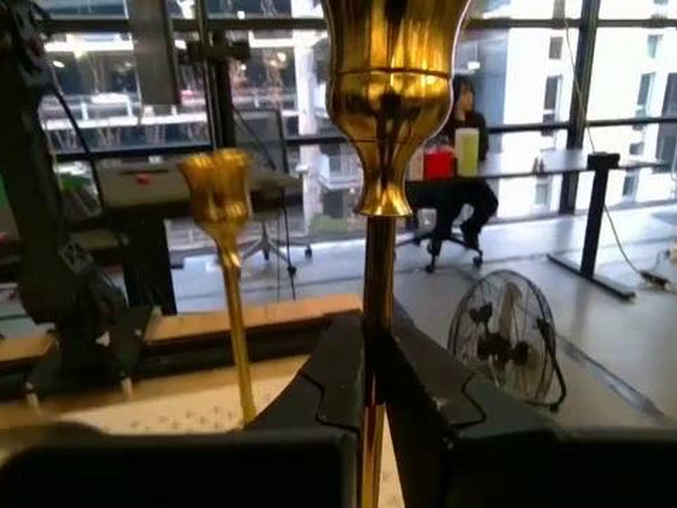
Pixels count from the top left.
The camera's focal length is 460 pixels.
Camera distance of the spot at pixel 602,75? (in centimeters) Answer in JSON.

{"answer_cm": 412}

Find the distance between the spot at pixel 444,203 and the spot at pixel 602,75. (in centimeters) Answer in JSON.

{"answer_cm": 237}

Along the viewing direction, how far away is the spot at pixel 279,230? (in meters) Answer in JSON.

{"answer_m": 3.66}

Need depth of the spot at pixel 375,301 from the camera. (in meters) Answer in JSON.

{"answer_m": 0.10}

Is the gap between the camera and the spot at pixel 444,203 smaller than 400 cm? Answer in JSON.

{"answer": true}

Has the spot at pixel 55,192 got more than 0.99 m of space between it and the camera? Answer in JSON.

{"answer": false}

